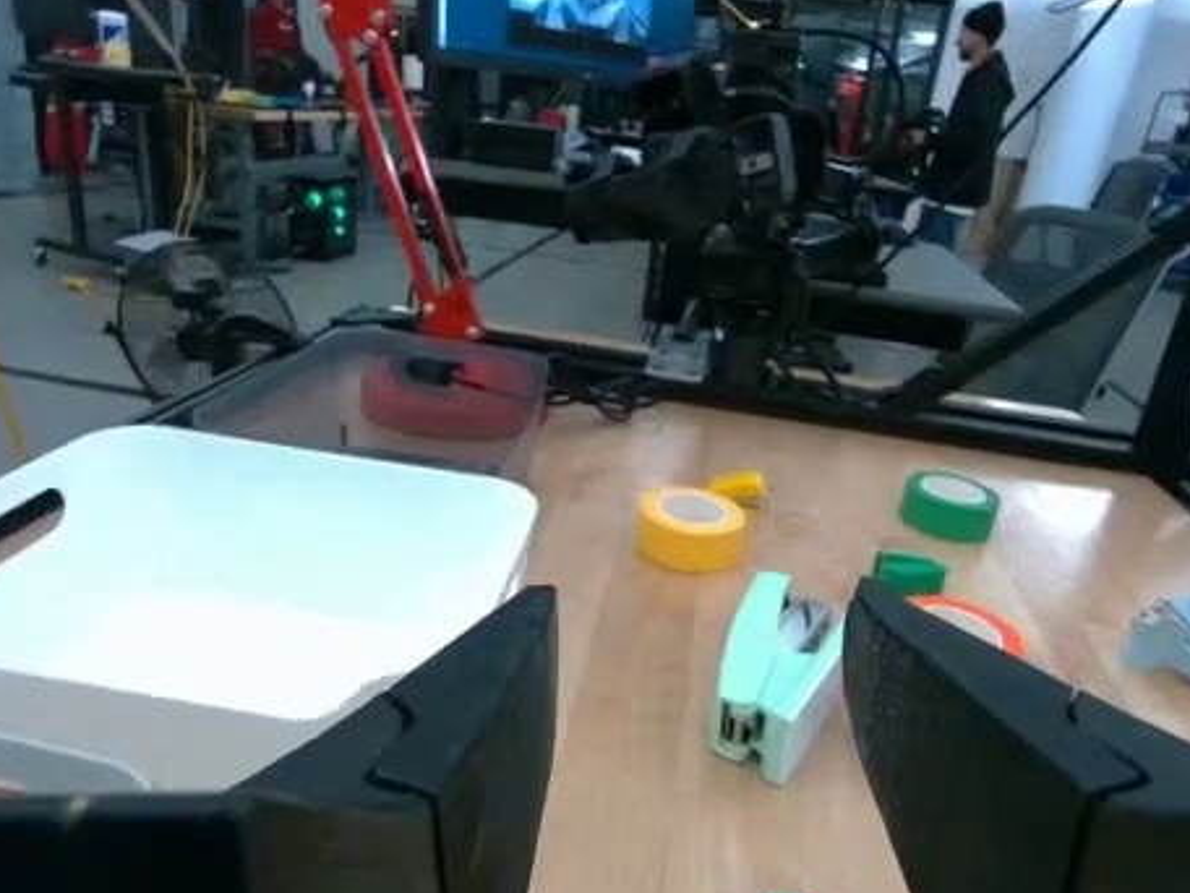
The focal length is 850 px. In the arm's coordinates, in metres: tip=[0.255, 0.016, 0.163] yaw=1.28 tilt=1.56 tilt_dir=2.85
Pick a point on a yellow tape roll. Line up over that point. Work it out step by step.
Yellow tape roll: at (690, 536)
Spot straight below the gripper: below the image
Offset right in the image ≈ 0.044 m
Offset up in the image ≈ 0.327 m
Image right, in the arm's axes = (cos(yaw), sin(yaw)) = (cos(1.28), sin(1.28)) = (0.287, 0.958)
Image up, in the arm's axes = (-sin(yaw), cos(yaw)) = (-0.958, 0.287)
Move = offset right · image right + offset up · image up = 0.044 · (0.287, 0.958) + 0.327 · (-0.958, 0.287) = (-0.301, 0.136) m
Goal = tip + move = (0.255, 0.016) + (-0.301, 0.136) = (-0.046, 0.152) m
Distance to move = √((-0.301)² + 0.136²) = 0.330 m
Lined up to begin with (within 0.02 m)? 0.330 ≥ 0.02, so no
